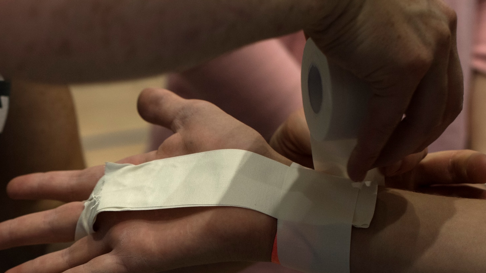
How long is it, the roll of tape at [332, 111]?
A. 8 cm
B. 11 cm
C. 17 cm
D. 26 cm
A
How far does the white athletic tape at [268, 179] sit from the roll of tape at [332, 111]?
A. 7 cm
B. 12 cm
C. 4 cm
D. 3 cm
A
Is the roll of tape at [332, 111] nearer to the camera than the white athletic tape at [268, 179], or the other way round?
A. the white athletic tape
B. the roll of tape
B
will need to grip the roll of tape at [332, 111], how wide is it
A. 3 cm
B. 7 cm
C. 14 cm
A
